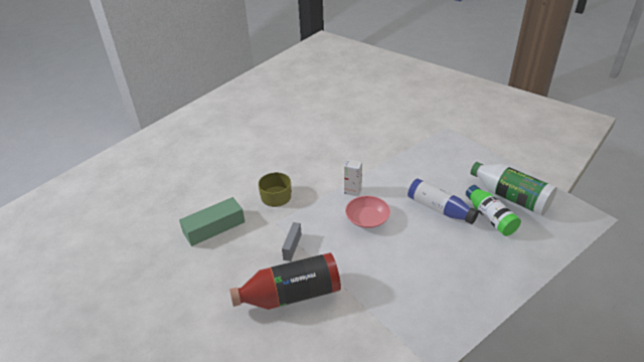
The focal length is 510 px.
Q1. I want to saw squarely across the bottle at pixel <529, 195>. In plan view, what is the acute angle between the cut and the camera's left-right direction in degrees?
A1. 46

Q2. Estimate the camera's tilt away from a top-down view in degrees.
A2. 50

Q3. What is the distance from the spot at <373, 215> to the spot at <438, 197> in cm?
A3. 12.9

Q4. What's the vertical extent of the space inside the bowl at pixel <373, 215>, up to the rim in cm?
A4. 1.8

